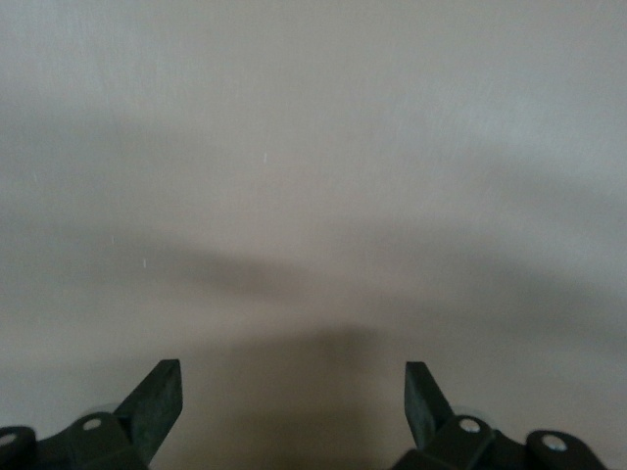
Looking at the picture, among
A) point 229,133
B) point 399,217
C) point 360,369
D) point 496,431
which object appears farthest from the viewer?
point 360,369

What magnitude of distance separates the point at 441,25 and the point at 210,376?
11.54 inches

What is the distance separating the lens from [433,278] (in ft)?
0.936

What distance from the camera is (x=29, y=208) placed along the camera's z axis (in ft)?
0.798

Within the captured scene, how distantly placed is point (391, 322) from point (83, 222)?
228 millimetres

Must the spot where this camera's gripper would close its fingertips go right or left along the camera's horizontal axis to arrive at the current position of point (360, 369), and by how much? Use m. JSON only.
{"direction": "right", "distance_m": 0.045}

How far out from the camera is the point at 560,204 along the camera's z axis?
11.07 inches

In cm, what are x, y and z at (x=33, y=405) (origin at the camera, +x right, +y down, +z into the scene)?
(-20.8, 12.3, 27.7)

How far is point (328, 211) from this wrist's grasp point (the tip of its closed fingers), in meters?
0.130

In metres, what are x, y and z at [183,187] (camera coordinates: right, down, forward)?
(-0.088, -0.034, 0.250)

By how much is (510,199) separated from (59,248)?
31.7 centimetres

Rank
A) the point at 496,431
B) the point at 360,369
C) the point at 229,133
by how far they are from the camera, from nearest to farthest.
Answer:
the point at 496,431
the point at 229,133
the point at 360,369

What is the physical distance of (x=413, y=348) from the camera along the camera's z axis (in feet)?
0.980

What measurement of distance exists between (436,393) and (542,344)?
239 mm

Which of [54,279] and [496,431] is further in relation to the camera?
[54,279]

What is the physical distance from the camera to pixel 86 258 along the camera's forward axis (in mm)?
255

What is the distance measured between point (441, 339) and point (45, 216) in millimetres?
296

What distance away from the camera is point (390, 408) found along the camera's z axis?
31.2 cm

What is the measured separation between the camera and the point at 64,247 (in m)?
0.252

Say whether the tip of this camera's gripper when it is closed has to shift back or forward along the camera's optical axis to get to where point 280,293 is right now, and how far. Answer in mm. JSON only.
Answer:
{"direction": "forward", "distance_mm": 111}

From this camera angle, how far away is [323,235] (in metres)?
0.268

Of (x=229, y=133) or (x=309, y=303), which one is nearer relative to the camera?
(x=229, y=133)

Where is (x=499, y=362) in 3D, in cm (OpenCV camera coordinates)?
(15.1, 10.2, 31.1)

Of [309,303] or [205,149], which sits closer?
[205,149]

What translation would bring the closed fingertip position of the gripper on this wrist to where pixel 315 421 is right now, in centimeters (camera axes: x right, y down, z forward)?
(1.0, 8.6, 14.3)

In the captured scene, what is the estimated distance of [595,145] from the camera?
10.73 inches

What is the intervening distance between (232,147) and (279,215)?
55mm
